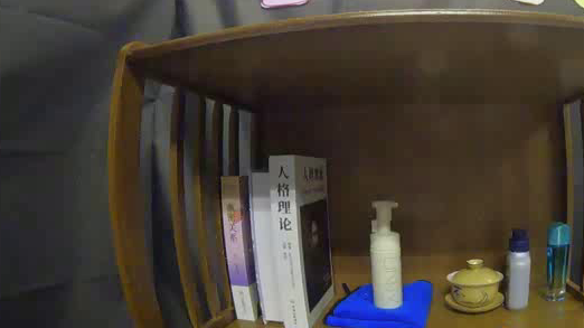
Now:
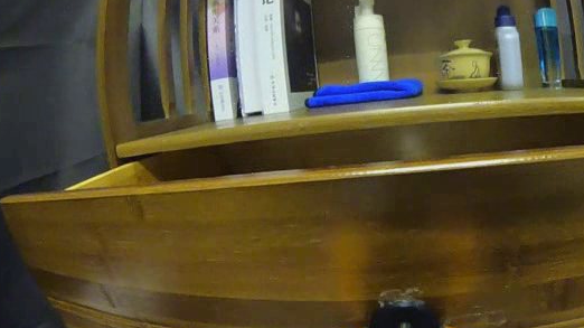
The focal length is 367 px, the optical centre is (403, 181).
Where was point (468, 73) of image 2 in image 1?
[476, 300]
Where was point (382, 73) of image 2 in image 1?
[395, 294]
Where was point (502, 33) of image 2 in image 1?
[515, 259]
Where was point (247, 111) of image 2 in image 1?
[268, 319]
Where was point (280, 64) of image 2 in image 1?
[299, 290]
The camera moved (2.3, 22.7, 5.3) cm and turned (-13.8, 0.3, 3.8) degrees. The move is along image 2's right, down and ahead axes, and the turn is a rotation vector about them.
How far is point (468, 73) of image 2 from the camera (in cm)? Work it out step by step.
Same point in image 1: (476, 300)
Lens distortion: too large to triangulate
Estimated depth ≈ 46.7 cm
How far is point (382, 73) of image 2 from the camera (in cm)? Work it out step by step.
Same point in image 1: (395, 294)
Lens distortion: too large to triangulate
Estimated depth ≈ 48.3 cm
